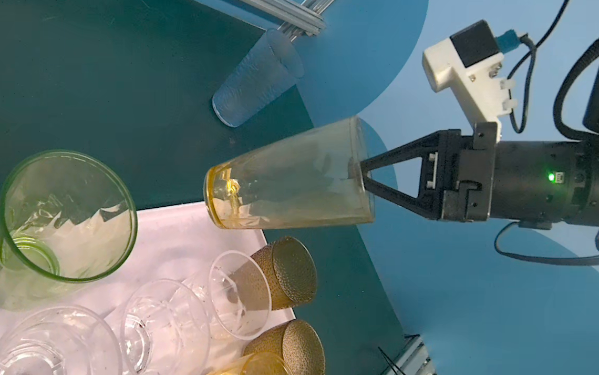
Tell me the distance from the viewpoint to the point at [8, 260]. 6.7 in
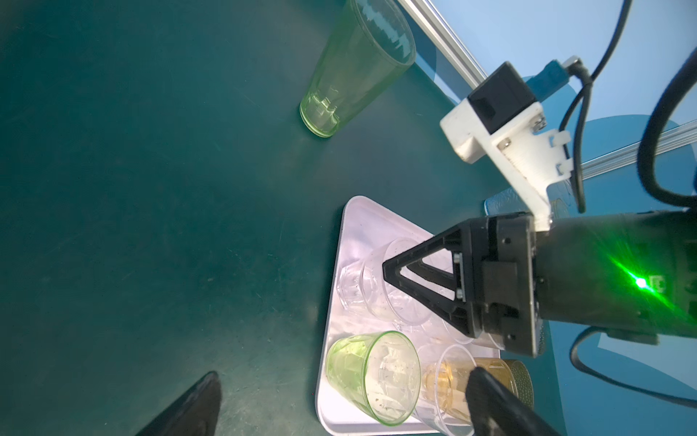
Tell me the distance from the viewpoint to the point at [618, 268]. 4.3 in
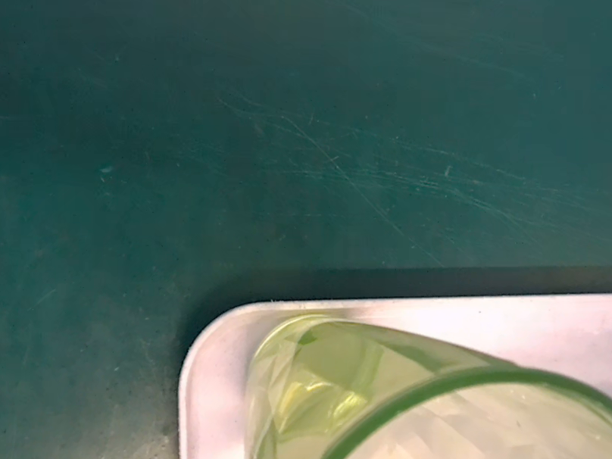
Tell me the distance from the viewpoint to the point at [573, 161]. 10.3 in
